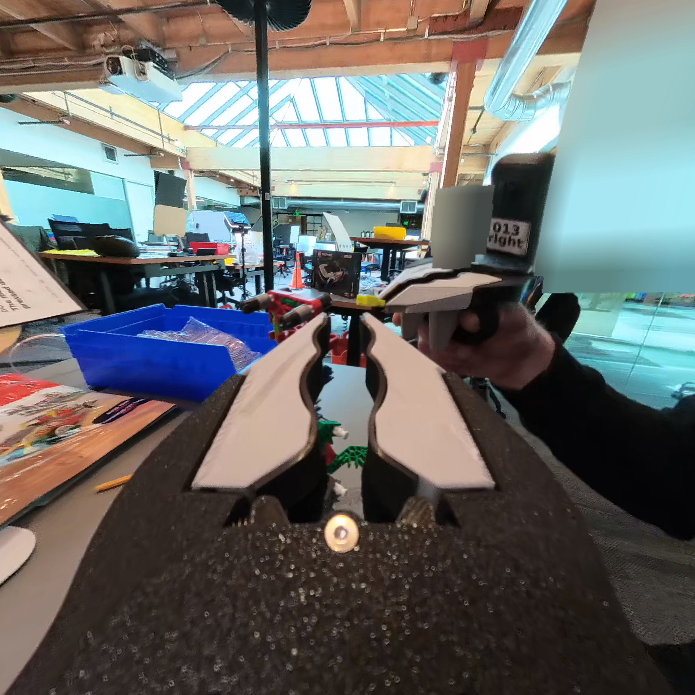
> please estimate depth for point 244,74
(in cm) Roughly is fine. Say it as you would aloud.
Three hundred fifty-seven centimetres.
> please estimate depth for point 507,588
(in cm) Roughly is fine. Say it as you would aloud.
Four centimetres.
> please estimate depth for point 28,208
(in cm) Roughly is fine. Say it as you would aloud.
Four hundred eighty-three centimetres.
